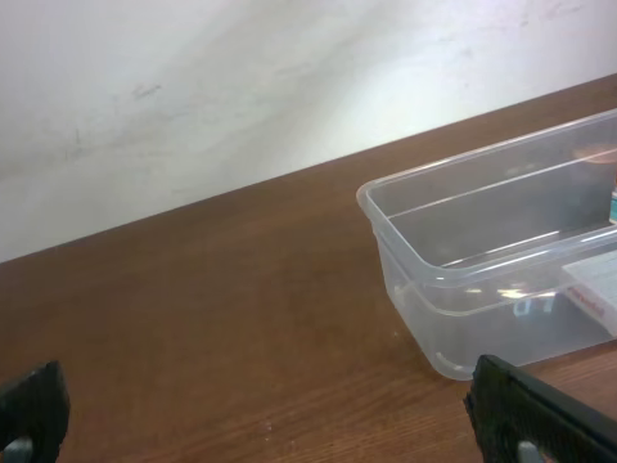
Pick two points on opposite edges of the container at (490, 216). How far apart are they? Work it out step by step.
True size ≈ 15.9 cm
Opposite edges: (513, 139), (575, 349)
Size in pixels = √((575 − 513)² + (349 − 139)²) = 219 px
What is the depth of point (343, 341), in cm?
32.7
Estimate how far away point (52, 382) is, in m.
0.09
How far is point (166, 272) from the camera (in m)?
0.48
